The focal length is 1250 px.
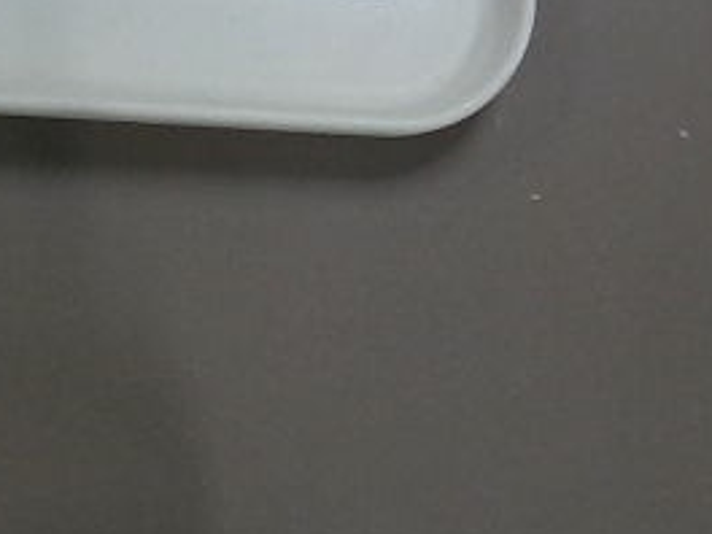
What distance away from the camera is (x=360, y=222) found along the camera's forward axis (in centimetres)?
28.2

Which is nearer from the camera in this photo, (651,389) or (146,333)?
(146,333)

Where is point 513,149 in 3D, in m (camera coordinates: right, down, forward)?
(0.037, -0.027, 0.294)

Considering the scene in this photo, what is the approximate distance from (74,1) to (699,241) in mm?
155

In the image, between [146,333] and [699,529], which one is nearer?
[146,333]

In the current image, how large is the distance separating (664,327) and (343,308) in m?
0.077

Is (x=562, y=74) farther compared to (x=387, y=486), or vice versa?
(x=562, y=74)

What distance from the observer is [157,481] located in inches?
10.35

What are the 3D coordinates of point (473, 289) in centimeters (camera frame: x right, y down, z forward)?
(2.7, 0.5, 28.6)

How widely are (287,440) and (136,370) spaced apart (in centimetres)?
3.6

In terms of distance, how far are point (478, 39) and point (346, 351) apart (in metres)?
0.080

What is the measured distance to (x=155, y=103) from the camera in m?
0.267

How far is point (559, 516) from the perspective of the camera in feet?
0.923

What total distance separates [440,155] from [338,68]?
31 mm

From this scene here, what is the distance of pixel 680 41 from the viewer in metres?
0.308

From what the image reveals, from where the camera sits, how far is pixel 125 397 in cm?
26.4

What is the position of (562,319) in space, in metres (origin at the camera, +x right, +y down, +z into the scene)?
(0.048, 0.012, 0.289)

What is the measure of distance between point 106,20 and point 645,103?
12.8 centimetres

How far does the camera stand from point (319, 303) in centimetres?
27.7

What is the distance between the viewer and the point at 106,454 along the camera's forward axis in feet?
0.858

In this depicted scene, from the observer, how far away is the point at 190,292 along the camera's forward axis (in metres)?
0.271
